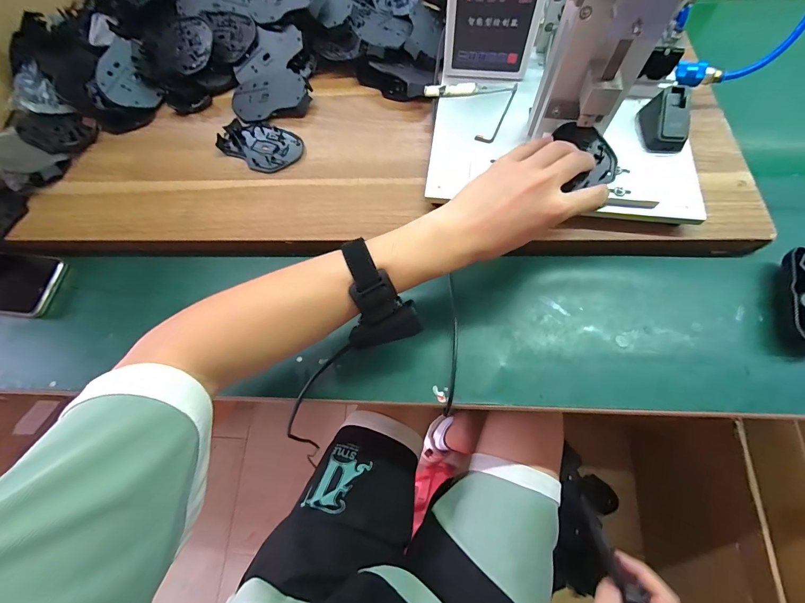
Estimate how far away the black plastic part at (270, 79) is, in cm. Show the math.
Edges: (260, 26), (260, 121)
True span: about 13.7 cm
Span in the image = 121 - 26 = 95 px
Focal length: about 350 px
Distance from the camera = focal length * true span / span in the image = 350 * 13.7 / 95 = 50.5 cm
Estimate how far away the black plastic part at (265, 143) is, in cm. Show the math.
Edges: (218, 133), (298, 160)
True span: about 11.5 cm
Span in the image = sqrt((298 - 218)^2 + (160 - 133)^2) = 84 px
Distance from the camera = focal length * true span / span in the image = 350 * 11.5 / 84 = 47.9 cm
